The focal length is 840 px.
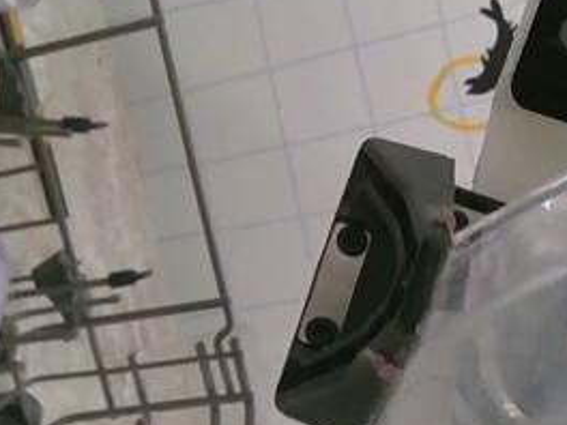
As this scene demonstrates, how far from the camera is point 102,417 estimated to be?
58.4 centimetres

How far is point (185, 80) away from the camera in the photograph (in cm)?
80.8

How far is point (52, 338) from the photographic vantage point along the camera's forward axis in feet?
1.55

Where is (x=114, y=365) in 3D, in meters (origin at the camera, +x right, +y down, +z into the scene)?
(-0.124, 0.114, 0.632)

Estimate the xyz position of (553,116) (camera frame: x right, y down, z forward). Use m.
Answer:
(0.066, -0.023, 0.202)

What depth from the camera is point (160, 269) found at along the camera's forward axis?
0.75m

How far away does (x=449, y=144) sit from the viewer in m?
0.76

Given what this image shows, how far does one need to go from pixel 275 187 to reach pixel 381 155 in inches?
23.80

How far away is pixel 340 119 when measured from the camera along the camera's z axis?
777 millimetres

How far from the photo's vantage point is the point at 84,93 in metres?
0.67

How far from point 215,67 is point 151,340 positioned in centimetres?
26.4

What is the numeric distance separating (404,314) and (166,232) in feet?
2.19

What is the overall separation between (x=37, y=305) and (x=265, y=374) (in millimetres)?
324

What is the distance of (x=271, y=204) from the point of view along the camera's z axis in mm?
805

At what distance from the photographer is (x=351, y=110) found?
0.77m

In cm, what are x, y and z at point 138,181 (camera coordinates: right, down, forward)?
(-12.4, -2.7, 73.7)

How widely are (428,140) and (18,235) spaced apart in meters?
0.38
